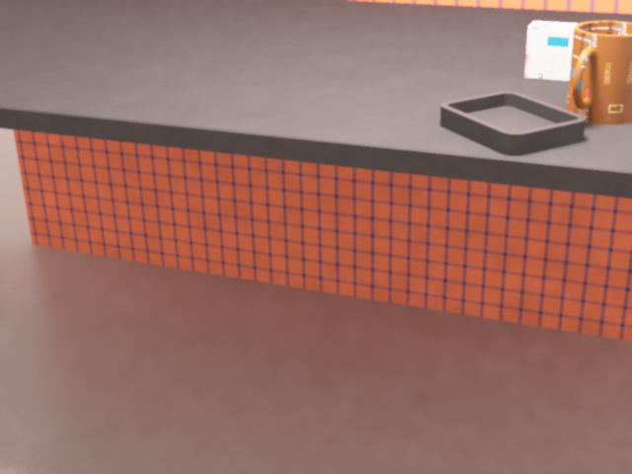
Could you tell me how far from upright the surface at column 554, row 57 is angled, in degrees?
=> 0
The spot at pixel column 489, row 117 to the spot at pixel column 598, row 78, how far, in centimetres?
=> 12.8
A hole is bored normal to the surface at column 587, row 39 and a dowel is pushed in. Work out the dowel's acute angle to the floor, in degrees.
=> 0
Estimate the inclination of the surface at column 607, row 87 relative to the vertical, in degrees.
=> 0
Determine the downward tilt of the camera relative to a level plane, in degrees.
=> 25
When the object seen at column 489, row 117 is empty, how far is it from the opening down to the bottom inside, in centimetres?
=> 1.6
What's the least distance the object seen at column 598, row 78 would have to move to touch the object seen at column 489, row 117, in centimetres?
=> 1.3
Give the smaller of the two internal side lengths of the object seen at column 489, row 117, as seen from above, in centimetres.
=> 9.5
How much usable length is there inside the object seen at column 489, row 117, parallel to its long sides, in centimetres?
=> 12.4
